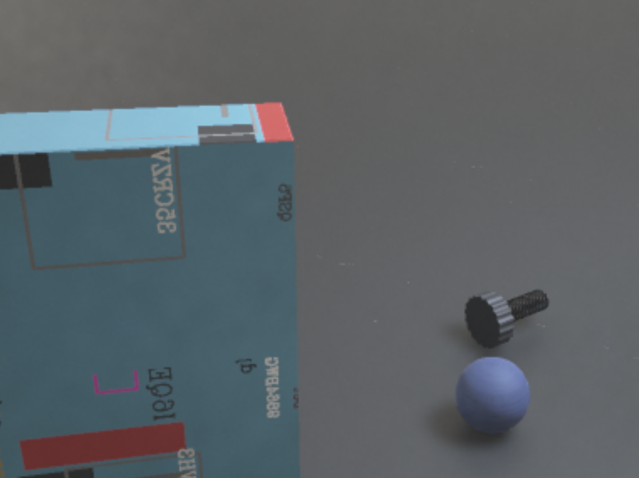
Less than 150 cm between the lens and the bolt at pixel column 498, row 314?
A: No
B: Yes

B

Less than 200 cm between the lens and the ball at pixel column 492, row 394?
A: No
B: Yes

B

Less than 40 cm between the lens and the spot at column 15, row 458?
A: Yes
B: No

B

